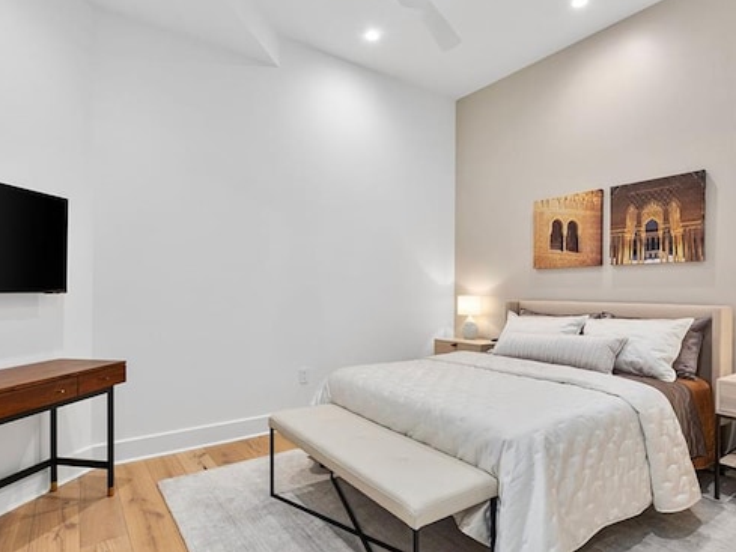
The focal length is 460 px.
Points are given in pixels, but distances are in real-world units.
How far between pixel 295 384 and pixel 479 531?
2.35 m

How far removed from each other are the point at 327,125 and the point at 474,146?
1.62 metres

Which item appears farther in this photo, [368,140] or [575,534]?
[368,140]

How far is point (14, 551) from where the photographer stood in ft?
6.62

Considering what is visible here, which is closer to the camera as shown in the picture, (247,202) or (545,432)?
(545,432)

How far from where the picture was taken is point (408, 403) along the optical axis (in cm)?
219

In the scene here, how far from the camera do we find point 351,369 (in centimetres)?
284

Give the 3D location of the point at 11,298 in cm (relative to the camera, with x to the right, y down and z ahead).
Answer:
(-189, 12, 246)

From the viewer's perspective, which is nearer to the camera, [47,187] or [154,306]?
[47,187]

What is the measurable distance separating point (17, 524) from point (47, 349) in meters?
0.91

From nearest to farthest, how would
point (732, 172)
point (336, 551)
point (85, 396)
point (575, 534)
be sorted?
point (575, 534)
point (336, 551)
point (85, 396)
point (732, 172)

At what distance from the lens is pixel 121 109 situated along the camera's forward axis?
309 cm

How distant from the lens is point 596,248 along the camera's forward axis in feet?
12.0

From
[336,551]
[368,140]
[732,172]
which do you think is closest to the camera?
[336,551]

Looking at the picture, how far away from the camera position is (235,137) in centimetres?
355

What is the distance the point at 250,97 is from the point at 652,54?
300cm

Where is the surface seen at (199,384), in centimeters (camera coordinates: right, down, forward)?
(-124, 80, 335)

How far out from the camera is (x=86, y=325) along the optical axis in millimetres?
2915

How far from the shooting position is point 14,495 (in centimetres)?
241

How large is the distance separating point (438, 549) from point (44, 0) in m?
3.58

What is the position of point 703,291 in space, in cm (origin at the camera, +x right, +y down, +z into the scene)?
(226, 10, 301)

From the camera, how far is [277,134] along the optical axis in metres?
3.75

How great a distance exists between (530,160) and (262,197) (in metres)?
2.42
